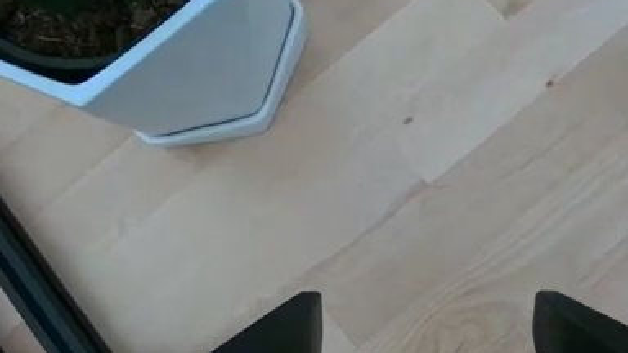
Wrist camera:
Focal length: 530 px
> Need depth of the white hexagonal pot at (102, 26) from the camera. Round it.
22cm
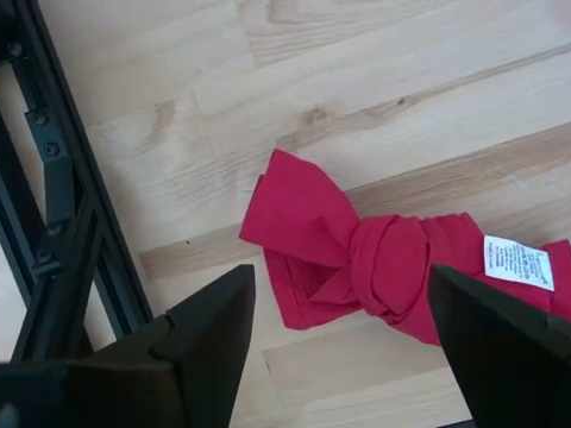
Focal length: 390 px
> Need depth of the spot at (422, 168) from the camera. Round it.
25cm
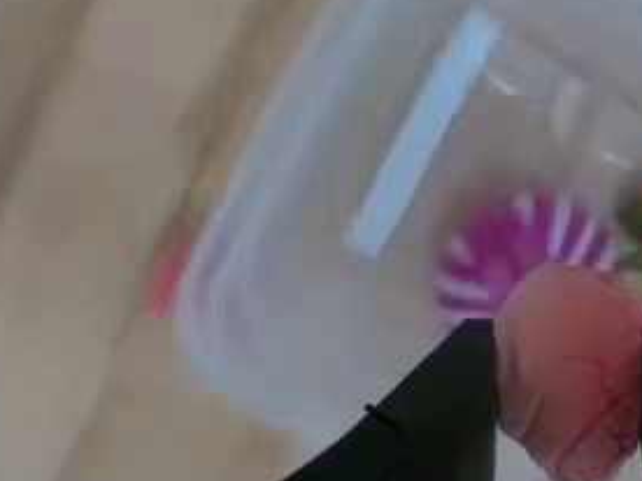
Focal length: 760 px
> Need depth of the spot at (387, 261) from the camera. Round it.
24cm
